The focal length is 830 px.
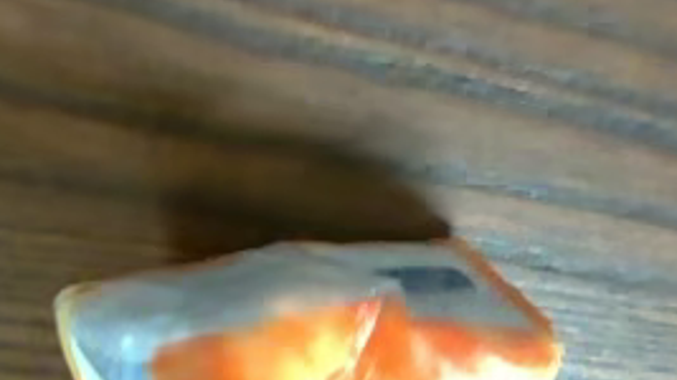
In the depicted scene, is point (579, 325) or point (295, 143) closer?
point (295, 143)

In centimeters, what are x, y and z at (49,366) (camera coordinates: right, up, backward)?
(-3.5, -2.1, -9.4)

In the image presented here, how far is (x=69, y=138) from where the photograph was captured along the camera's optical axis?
3.49 inches

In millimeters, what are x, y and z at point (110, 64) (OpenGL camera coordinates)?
(-25, 14, -88)

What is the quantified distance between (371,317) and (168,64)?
35 millimetres

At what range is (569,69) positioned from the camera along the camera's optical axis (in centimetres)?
10.6

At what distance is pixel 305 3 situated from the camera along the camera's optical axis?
94mm

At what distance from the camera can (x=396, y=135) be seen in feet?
0.333

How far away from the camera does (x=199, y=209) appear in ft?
0.314

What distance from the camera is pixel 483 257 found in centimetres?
10.5

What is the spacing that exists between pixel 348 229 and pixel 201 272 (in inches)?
0.90

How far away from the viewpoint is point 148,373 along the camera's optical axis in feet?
0.251

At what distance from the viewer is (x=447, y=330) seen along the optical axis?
90mm

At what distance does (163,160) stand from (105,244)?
1.2 centimetres

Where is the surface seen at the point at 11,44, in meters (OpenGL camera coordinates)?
(-0.034, 0.015, -0.084)

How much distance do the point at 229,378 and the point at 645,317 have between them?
0.068 metres

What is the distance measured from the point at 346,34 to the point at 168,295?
3.6cm

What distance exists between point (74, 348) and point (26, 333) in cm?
1.3

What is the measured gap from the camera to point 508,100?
10.5 centimetres

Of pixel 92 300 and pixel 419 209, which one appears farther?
pixel 419 209
